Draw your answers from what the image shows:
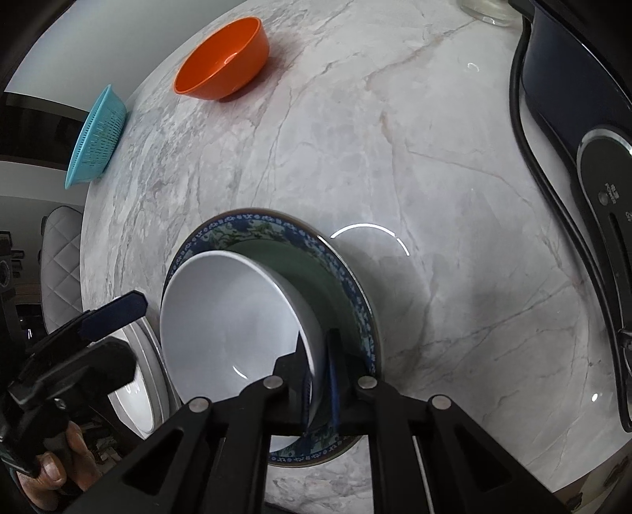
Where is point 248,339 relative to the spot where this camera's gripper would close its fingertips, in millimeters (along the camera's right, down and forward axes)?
(-47, 7, 25)

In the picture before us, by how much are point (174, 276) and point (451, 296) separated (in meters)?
0.161

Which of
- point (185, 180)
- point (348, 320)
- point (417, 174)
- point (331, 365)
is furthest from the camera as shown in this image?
point (185, 180)

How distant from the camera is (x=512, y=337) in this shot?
109mm

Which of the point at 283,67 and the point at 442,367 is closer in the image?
the point at 442,367

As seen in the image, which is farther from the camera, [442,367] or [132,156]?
[132,156]

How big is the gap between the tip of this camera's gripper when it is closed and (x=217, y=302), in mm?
70

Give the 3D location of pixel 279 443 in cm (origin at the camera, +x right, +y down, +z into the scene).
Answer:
(-1.9, 8.6, 10.1)

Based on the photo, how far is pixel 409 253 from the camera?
0.443 ft

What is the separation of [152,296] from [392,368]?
26.0cm

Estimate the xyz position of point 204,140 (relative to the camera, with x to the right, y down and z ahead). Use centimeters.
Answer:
(-11.7, -13.9, 20.4)

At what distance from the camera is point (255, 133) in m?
0.178

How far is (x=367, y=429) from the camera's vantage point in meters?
0.065

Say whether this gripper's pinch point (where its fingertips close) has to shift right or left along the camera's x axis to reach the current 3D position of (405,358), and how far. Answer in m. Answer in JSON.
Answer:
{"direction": "right", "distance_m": 0.053}

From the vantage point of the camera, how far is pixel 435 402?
0.066 metres

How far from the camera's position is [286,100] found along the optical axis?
16.7cm

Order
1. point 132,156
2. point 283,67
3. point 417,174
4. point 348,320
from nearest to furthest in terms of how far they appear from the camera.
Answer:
point 348,320, point 417,174, point 283,67, point 132,156

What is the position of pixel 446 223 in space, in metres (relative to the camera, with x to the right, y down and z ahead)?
(0.077, -0.030, 0.126)

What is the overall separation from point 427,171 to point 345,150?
0.186 ft

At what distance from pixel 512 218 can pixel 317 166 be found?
13.4cm

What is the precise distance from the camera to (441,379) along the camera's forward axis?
0.126 m

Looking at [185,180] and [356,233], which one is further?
[185,180]

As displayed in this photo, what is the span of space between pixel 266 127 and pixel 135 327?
239 mm

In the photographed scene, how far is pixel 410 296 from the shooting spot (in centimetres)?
13.5

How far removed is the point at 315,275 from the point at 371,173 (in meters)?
0.078

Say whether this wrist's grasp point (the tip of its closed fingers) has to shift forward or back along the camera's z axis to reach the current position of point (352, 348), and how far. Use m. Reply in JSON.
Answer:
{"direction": "back", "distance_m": 0.022}

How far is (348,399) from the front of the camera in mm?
72
